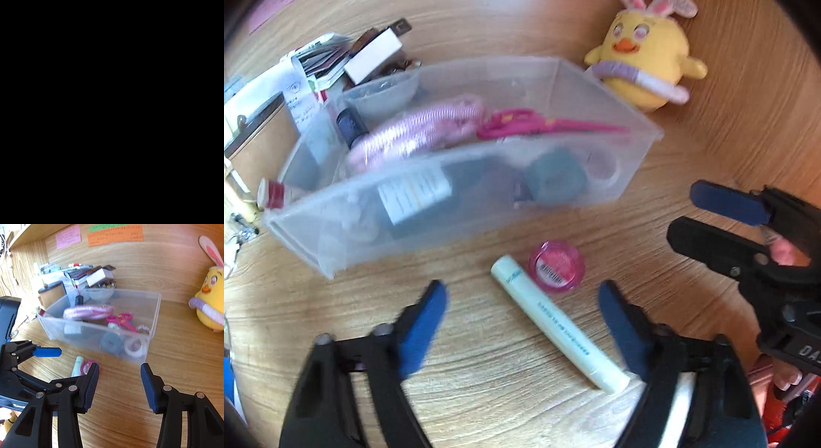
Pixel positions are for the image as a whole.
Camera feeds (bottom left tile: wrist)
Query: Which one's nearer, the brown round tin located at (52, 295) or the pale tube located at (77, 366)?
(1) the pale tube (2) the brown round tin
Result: (1)
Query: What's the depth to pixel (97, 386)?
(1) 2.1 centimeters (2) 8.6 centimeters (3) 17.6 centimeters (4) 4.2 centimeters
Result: (3)
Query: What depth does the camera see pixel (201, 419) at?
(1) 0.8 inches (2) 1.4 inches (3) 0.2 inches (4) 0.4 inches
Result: (2)
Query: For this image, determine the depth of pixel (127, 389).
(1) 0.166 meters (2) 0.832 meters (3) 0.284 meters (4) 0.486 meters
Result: (1)
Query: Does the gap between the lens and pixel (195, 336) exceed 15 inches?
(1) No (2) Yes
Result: (1)
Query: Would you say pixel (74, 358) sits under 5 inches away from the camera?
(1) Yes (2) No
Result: (2)
